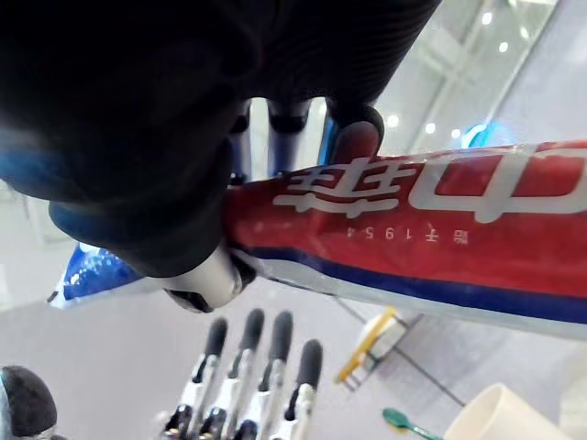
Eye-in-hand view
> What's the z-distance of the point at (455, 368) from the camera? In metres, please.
0.570 metres
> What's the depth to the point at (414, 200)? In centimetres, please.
7.1 centimetres
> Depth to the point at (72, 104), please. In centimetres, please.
4.2 centimetres
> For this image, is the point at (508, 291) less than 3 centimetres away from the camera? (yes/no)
no
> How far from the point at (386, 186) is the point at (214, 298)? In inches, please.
2.6 inches
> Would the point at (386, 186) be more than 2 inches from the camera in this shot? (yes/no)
yes
